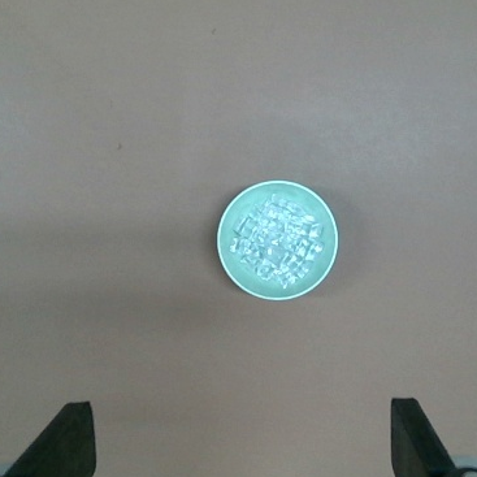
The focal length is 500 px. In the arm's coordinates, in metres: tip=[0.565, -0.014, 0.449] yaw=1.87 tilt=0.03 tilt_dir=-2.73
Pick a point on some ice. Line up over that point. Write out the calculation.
Ice: pixel (280, 235)
Spot straight below the gripper: (264, 244)
Gap right in the picture ≈ 0.018 m
Gap up in the picture ≈ 0.010 m
Picture right, in the arm's axes = (cos(yaw), sin(yaw)) = (cos(1.87), sin(1.87)) = (-0.295, 0.956)
Picture up, in the arm's axes = (-sin(yaw), cos(yaw)) = (-0.956, -0.295)
Move = gap right × picture right + gap up × picture up = 0.018 × (-0.295, 0.956) + 0.010 × (-0.956, -0.295) = (-0.015, 0.014) m
New position = tip + move = (0.565, -0.014) + (-0.015, 0.014) = (0.550, 0.000) m
Length of the move = √((-0.015)² + 0.014²) = 0.021 m
Lined up before moving (within 0.02 m)? 0.021 ≥ 0.02, so no
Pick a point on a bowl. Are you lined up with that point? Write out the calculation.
Bowl: pixel (233, 252)
Spot straight below the gripper: (264, 244)
Gap right in the picture ≈ -0.037 m
Gap up in the picture ≈ -0.008 m
Picture right, in the arm's axes = (cos(yaw), sin(yaw)) = (cos(1.87), sin(1.87)) = (-0.295, 0.956)
Picture up, in the arm's axes = (-sin(yaw), cos(yaw)) = (-0.956, -0.295)
Move = gap right × picture right + gap up × picture up = -0.037 × (-0.295, 0.956) + (-0.008) × (-0.956, -0.295) = (0.019, -0.033) m
New position = tip + move = (0.565, -0.014) + (0.019, -0.033) = (0.584, -0.047) m
Length of the move = √(0.019² + (-0.033)²) = 0.038 m
Lined up (within 0.02 m)? 0.038 ≥ 0.02, so no
